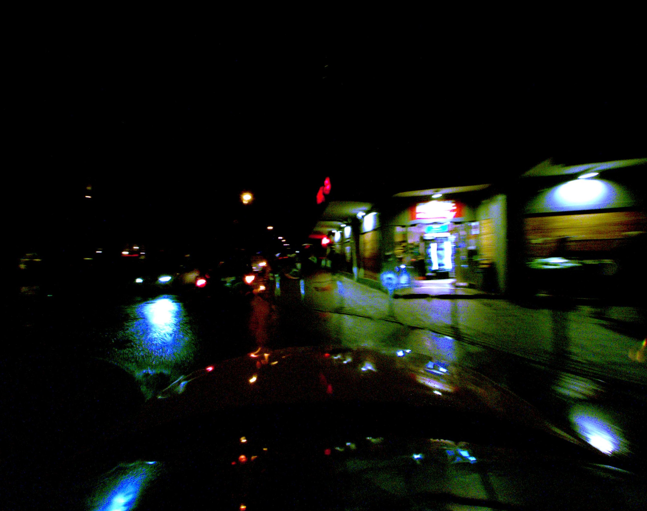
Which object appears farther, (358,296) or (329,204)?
(329,204)

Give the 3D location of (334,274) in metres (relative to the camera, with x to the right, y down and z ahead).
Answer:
(0.40, 1.18, 14.29)

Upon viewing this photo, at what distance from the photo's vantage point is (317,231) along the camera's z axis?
20070 millimetres

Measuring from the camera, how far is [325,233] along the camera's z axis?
70.4ft

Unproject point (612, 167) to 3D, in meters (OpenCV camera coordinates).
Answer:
(7.33, -2.21, 6.24)

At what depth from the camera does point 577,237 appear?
6632mm

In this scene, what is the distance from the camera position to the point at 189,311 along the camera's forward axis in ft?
23.8

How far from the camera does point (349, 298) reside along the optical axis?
827cm

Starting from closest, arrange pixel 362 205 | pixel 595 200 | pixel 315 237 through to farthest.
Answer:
pixel 595 200 → pixel 362 205 → pixel 315 237

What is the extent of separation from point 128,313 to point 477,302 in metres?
10.2

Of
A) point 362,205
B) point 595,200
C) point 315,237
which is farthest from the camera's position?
point 315,237

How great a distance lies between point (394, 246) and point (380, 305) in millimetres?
2818

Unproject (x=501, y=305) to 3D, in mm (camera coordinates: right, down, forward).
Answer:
(4597, 1335, 6425)

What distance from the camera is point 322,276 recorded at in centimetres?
1845

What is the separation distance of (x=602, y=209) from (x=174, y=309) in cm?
1260

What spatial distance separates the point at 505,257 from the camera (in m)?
7.10

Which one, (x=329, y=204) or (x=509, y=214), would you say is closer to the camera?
(x=509, y=214)

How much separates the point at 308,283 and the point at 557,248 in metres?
10.2

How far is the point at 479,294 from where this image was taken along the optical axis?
7.29m

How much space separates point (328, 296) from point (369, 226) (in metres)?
3.65

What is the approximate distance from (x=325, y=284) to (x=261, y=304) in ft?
15.5

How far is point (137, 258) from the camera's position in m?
21.7
